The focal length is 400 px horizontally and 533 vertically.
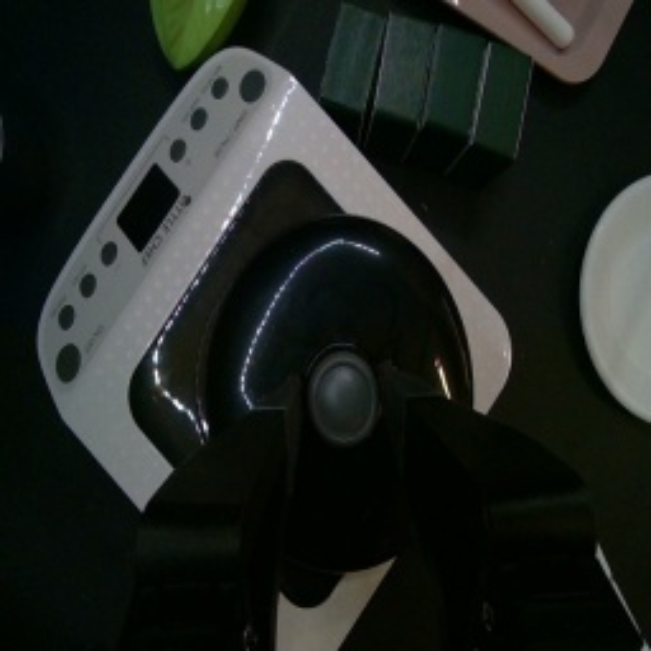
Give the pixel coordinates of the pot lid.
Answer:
[336,319]

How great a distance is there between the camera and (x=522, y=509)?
0.071 meters

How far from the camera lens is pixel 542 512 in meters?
0.071

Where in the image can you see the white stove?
(191, 242)

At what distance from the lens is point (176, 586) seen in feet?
0.227
